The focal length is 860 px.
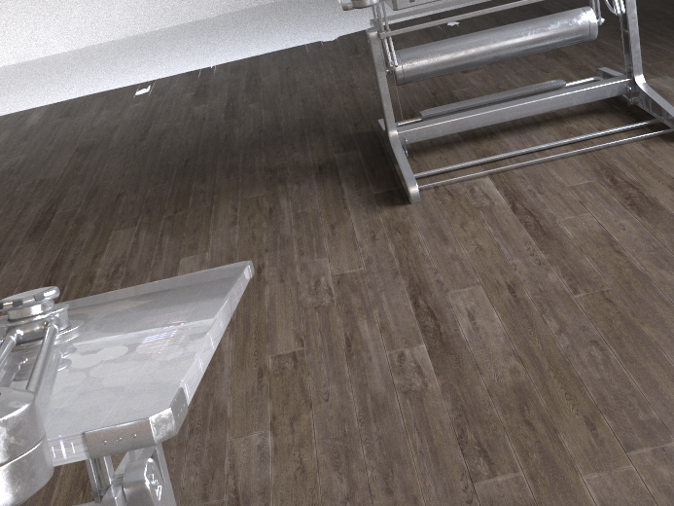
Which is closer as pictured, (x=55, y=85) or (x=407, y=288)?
(x=407, y=288)

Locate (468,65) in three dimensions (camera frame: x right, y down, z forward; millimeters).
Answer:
(562, -800, 3654)

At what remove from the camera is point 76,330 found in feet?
4.20

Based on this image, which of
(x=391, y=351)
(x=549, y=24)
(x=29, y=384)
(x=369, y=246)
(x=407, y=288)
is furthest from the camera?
(x=549, y=24)

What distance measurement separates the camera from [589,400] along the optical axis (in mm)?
2070

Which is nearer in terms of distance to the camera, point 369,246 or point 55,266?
point 369,246

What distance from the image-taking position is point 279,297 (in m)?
2.81

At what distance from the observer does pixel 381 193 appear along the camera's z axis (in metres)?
3.39

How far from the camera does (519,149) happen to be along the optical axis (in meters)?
3.48

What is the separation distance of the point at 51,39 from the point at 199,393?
6270mm

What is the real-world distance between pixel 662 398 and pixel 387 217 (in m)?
1.35

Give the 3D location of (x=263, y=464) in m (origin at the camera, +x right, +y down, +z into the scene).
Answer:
(-0.18, 0.50, 2.10)

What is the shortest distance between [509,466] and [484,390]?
0.27 meters

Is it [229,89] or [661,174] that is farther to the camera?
[229,89]

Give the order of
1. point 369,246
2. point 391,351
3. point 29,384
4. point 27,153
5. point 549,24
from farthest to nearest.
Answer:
point 27,153 → point 549,24 → point 369,246 → point 391,351 → point 29,384

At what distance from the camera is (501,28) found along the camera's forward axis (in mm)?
3638

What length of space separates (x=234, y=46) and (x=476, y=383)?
4.77 metres

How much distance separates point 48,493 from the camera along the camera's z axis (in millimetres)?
2171

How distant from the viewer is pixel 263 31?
22.0 feet

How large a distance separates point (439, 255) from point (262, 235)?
2.46ft

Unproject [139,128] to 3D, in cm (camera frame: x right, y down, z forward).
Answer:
(-115, -72, 493)

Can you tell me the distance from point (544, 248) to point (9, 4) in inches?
255

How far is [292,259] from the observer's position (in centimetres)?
303
